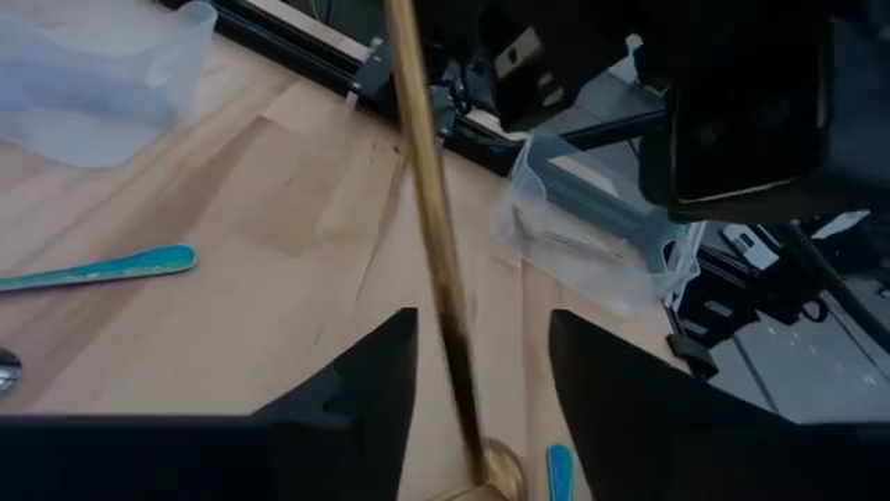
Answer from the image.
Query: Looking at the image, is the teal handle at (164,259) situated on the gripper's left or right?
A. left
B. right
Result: A
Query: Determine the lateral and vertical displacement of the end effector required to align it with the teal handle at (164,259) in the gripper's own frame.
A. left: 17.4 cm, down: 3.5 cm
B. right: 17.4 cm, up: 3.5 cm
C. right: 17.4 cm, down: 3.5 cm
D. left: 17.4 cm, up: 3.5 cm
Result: A
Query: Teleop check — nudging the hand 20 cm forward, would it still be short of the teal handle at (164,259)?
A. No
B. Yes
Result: A
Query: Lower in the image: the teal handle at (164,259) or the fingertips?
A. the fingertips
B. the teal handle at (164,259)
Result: A
